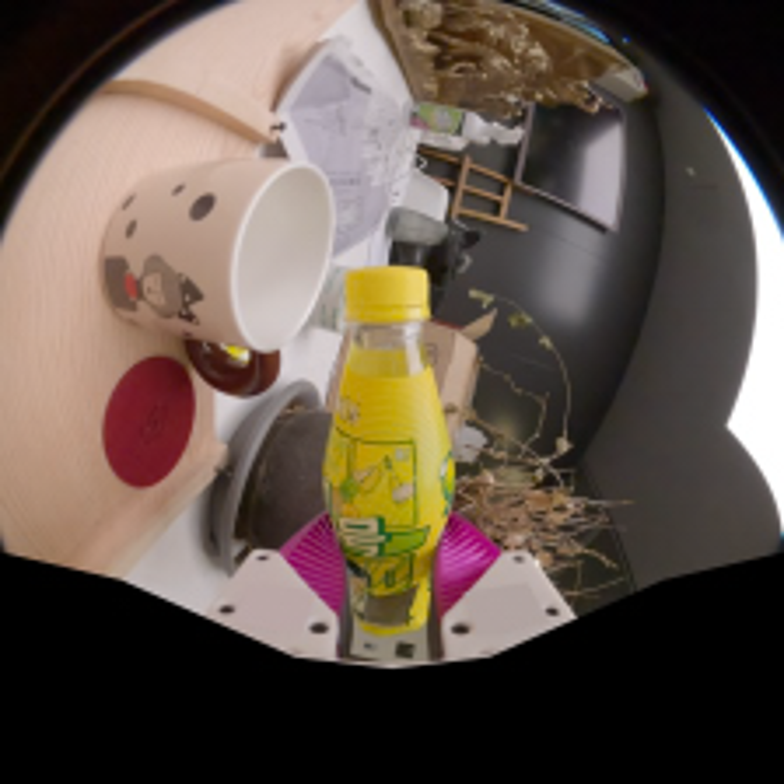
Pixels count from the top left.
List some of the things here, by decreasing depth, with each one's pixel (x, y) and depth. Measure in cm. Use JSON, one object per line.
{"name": "wooden stool", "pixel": [463, 162], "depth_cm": 170.9}
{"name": "cardboard box", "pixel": [456, 362], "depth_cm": 61.0}
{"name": "gray round tray", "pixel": [229, 488], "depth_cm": 23.0}
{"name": "red round coaster", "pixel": [148, 418], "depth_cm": 14.8}
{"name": "beige cup", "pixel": [236, 253], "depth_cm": 7.8}

